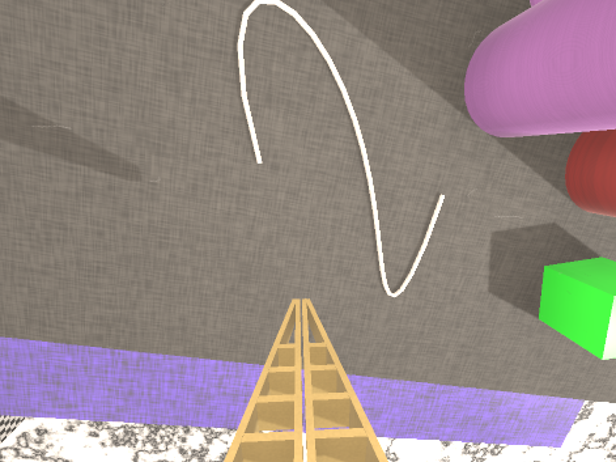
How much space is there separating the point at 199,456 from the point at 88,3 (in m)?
1.557

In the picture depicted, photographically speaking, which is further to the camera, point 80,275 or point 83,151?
point 80,275

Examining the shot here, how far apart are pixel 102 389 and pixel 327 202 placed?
0.748ft

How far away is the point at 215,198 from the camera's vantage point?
18.4cm

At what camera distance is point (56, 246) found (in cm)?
18.4

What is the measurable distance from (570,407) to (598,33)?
1.055 ft

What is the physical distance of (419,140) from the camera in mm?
184

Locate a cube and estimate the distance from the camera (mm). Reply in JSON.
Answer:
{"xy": [595, 305], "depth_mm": 183}

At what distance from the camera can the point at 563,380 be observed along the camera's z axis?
0.251 meters

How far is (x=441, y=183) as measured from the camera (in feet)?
0.634

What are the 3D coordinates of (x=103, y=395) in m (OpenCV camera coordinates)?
(-0.161, 0.130, 0.219)

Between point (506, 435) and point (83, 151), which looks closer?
point (83, 151)

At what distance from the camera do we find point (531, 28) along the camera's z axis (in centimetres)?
13.0

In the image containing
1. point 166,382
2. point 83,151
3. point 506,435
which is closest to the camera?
point 83,151

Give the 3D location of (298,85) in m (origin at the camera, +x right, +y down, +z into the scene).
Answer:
(-0.005, -0.090, 0.169)

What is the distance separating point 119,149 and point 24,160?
0.188ft

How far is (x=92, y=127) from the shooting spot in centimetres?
16.7

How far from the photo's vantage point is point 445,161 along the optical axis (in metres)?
0.189

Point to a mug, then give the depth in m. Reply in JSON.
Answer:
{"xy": [563, 62], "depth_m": 0.115}
